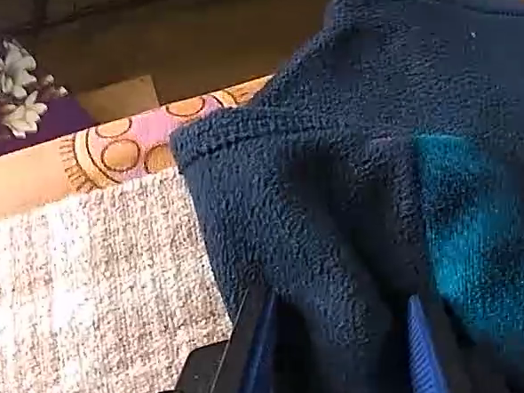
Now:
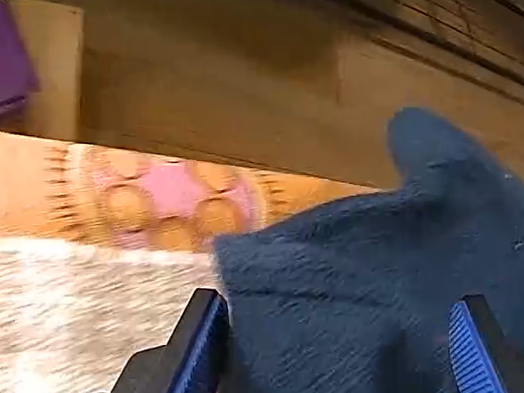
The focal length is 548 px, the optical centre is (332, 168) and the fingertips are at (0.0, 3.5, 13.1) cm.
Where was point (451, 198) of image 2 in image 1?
[367, 20]
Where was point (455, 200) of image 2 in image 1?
[372, 20]
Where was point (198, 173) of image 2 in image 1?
[177, 109]
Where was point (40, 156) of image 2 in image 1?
[56, 149]
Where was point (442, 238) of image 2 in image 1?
[377, 61]
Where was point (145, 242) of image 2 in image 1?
[138, 172]
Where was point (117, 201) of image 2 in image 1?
[114, 152]
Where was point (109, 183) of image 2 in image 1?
[107, 143]
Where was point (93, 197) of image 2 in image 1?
[95, 157]
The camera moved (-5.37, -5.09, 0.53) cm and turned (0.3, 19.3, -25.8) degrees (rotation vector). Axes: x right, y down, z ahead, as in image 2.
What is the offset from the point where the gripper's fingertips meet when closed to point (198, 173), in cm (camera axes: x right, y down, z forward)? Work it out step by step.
In image 1: (177, 109)
Lens distortion: small
Corrected for the turn = (177, 109) rotated by (-0.3, -19.3, 25.8) degrees = (6, -14)
Parallax in x = 6 − 198 = -192 px
Pixels from centre = 6 − 332 = -326 px
Depth = (focal length × move right − pixels from centre × move ahead) / parallax = (548 × (-5.37) − (-326) × 0.53) / (-192) = (-2942.76 − (-172.78)) / (-192) = -2769.98 / (-192) = 14.4 cm
Right of the camera = (x − centre x) × depth / focal length = (198 − 332) × 14.4 / 548 = -3.5 cm
Down from the camera = (y − centre y) × depth / focal length = (173 − 168) × 14.4 / 548 = 0.1 cm
From the fingertips = (right, down, depth) − fingertips = (-3.5, 0.1, 14.4) − (0.0, 3.5, 13.1) = (-3.5, -3.4, 1.3) cm
If I closed now, would that point be between the fingertips? no
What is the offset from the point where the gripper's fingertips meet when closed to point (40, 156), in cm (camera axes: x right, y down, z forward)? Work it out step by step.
In image 1: (56, 149)
Lens distortion: noticeable, but triangulation still works here
Corrected for the turn = (56, 149) rotated by (-0.3, -19.3, 25.8) degrees = (-177, -52)
Parallax in x = -177 − 40 = -217 px
Pixels from centre = -177 − 332 = -509 px
Depth = (focal length × move right − pixels from centre × move ahead) / parallax = (548 × (-5.37) − (-509) × 0.53) / (-217) = (-2942.76 − (-269.77)) / (-217) = -2672.99 / (-217) = 12.3 cm
Right of the camera ≈ -7.3 cm
Down from the camera ≈ -0.3 cm
From the fingertips = (right, down, depth) − fingertips = (-7.3, -0.3, 12.3) − (0.0, 3.5, 13.1) = (-7.3, -3.8, -0.8) cm
If I closed now, would that point be between the fingertips? no
